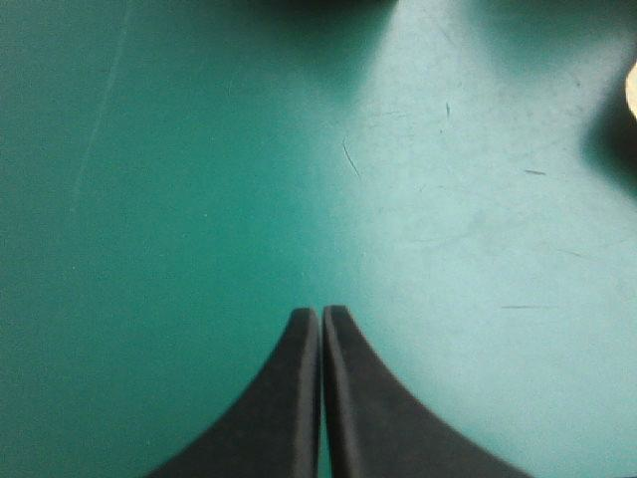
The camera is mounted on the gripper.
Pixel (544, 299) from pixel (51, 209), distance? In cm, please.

roughly 24 centimetres

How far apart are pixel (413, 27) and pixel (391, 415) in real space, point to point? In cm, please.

roughly 23 centimetres

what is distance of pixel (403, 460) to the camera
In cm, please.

roughly 6 centimetres

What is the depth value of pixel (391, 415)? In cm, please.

roughly 7 centimetres

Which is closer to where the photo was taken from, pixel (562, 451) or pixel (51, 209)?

pixel (562, 451)

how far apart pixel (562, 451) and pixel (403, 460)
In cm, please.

roughly 16 centimetres

